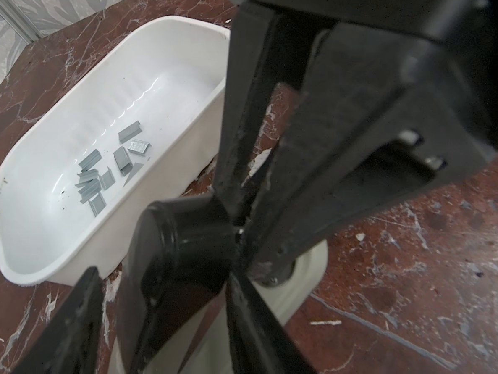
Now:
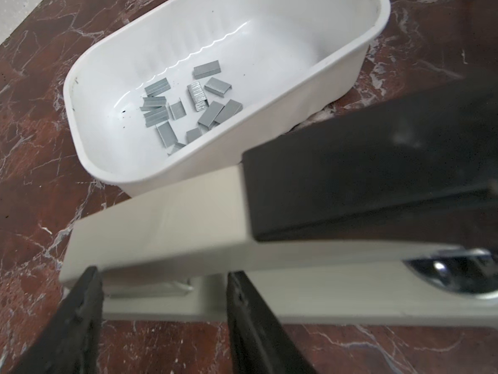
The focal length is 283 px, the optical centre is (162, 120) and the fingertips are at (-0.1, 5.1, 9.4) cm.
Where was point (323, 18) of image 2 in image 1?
[211, 61]
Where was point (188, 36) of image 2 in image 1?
[108, 105]
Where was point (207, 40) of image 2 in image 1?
[127, 103]
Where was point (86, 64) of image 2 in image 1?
[13, 160]
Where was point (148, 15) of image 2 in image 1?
[65, 98]
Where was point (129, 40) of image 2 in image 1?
[52, 126]
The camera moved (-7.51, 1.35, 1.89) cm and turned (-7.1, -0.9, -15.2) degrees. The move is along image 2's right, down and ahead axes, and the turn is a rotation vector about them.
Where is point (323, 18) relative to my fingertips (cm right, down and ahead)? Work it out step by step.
Match in image 1: (211, 61)
Lens distortion: small
Without the rotation = (211, 61) rotated by (7.1, 0.9, 15.2) degrees = (236, 40)
Parallax in x = 236 - 323 = -87 px
Pixels from centre = 236 - 162 = 74 px
Depth = (focal length · move right - pixels from centre · move ahead) / parallax = (283 · (-7.51) - 74 · 1.89) / (-87) = (-2125.33 - 139.86) / (-87) = -2265.19 / (-87) = 26.0 cm
Right of the camera ≈ 14.7 cm
Down from the camera ≈ -8.8 cm
Offset = (right, down, depth) - fingertips = (14.7, -8.8, 26.0) - (-0.1, 5.1, 9.4) = (14.8, -13.9, 16.6) cm
Between the fingers? no
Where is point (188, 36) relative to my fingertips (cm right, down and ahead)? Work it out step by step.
Match in image 1: (108, 105)
Lens distortion: small
Without the rotation = (108, 105) rotated by (7.1, 0.9, 15.2) degrees = (122, 57)
Parallax in x = 122 - 188 = -66 px
Pixels from centre = 122 - 162 = -40 px
Depth = (focal length · move right - pixels from centre · move ahead) / parallax = (283 · (-7.51) - (-40) · 1.89) / (-66) = (-2125.33 - (-75.6)) / (-66) = -2049.73 / (-66) = 31.1 cm
Right of the camera ≈ 2.8 cm
Down from the camera ≈ -8.6 cm
Offset = (right, down, depth) - fingertips = (2.8, -8.6, 31.1) - (-0.1, 5.1, 9.4) = (2.9, -13.7, 21.7) cm
Between the fingers? no
